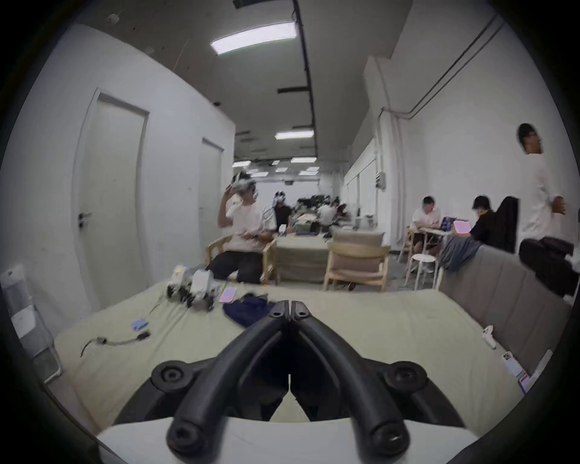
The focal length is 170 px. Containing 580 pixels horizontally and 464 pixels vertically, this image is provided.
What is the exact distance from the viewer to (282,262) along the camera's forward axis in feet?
6.906

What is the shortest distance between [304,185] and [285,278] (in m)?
6.063

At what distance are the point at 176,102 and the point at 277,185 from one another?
618.4cm

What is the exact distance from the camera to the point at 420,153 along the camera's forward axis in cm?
263.1

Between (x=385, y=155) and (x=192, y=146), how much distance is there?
12.737 feet

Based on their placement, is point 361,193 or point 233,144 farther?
point 361,193

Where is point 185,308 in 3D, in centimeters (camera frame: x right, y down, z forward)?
(-54.1, 39.3, 72.5)

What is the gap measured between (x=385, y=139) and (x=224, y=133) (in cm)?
354.8

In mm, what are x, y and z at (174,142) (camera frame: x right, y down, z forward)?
(-1626, -1262, 1836)

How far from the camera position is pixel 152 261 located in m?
1.654

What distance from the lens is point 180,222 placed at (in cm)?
217.6

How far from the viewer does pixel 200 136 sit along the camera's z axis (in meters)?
2.376

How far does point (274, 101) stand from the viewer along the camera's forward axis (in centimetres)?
537.2

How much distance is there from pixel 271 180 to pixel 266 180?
23.1 cm

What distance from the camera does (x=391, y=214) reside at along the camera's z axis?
126.20 inches

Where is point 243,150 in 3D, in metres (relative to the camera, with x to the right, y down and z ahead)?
(-2.508, -4.356, 8.270)

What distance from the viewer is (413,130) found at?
8.956 feet

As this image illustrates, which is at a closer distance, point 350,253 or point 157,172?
point 350,253

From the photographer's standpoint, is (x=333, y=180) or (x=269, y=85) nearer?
(x=269, y=85)

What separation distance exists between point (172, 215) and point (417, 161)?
15.094 feet

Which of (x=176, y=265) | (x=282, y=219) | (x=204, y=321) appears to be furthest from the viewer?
(x=282, y=219)

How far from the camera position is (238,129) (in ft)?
24.721

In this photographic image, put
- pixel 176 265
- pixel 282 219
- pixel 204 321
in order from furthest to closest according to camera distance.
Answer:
pixel 282 219 > pixel 176 265 > pixel 204 321
